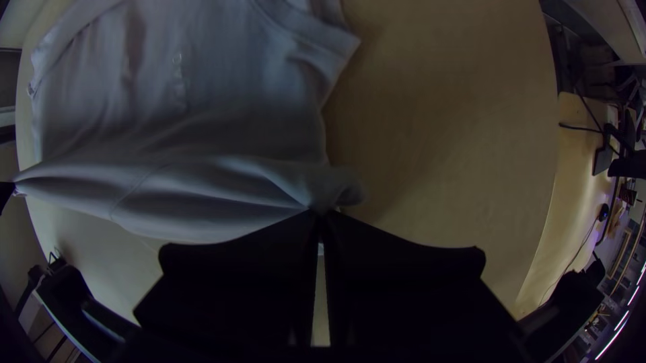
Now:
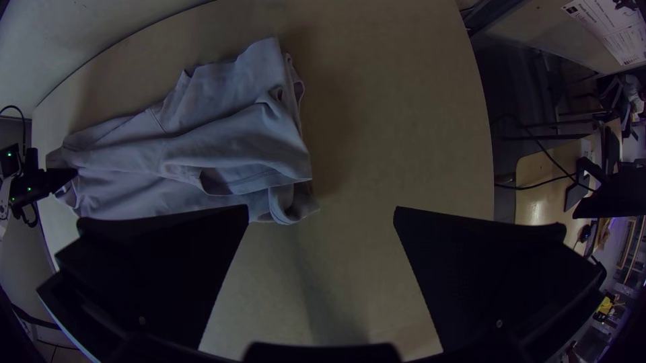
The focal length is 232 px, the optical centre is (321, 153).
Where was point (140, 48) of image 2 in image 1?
out of view
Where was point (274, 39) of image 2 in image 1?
out of view
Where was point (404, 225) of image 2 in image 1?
on the gripper
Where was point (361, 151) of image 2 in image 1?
out of view
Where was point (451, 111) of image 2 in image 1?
out of view
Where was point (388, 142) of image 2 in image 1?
out of view
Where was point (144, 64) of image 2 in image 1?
out of view
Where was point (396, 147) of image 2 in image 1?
out of view
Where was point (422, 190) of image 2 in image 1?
[490, 47]
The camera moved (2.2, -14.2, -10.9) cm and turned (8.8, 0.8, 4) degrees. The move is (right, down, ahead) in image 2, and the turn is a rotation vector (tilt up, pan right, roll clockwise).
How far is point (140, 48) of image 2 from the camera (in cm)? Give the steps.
In image 1: out of view, so can't triangulate
Depth by eye: about 27.4 cm
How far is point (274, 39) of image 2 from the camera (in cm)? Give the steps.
In image 1: out of view, so can't triangulate
Depth by eye: about 24.3 cm
